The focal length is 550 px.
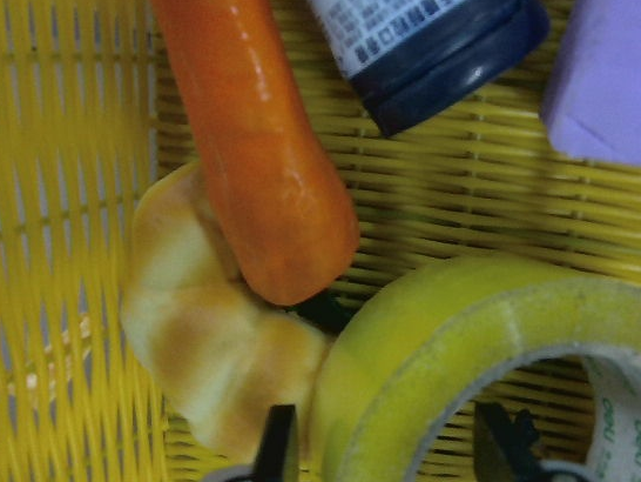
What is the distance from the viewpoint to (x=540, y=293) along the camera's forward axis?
0.114 meters

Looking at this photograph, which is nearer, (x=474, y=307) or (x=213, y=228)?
(x=474, y=307)

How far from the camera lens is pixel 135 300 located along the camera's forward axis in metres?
0.169

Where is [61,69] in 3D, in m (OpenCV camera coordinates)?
(-0.072, -0.047, 0.154)

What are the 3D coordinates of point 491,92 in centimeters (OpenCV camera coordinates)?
(5.0, -4.4, 15.9)

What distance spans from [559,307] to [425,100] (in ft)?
0.176

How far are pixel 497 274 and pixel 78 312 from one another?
0.127m

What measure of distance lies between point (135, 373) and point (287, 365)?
0.066 m

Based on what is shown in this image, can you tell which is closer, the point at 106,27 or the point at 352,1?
the point at 352,1

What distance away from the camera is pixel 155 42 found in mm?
175

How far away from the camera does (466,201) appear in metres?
0.169

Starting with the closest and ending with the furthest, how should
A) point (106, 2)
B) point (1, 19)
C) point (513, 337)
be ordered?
point (513, 337)
point (1, 19)
point (106, 2)

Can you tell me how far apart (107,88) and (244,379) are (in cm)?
9.6

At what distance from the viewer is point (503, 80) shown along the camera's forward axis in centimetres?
15.7

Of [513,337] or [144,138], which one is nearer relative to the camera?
[513,337]

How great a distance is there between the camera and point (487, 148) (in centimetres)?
16.4

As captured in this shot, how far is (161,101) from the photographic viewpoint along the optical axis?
0.181 m

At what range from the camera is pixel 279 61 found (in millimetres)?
134

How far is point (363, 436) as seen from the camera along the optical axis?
0.381 feet

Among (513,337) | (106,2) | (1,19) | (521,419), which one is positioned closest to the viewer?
(513,337)

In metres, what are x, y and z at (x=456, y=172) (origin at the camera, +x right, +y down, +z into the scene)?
(0.043, -0.022, 0.170)

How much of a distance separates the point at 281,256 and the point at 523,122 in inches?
3.22
